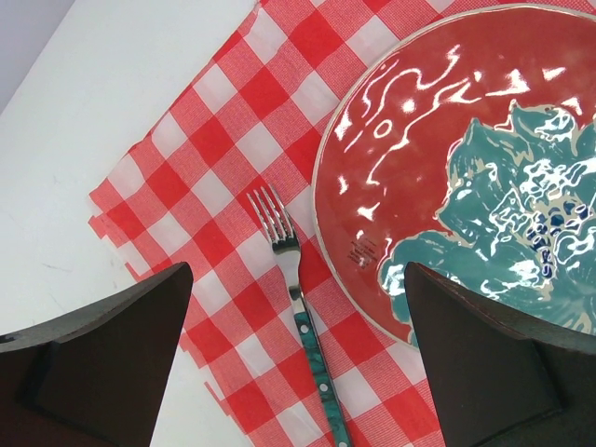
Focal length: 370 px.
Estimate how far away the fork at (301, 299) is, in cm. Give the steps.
Physical span ≈ 19.1 cm
Edges: (262, 186), (347, 427)
Span in the image = √((347 − 262)² + (427 − 186)²) = 256 px
Depth = focal length × physical span / span in the image = 370 × 19.1 / 256 = 27.6 cm
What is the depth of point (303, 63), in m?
0.273
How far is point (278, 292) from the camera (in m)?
0.290
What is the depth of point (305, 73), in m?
0.273
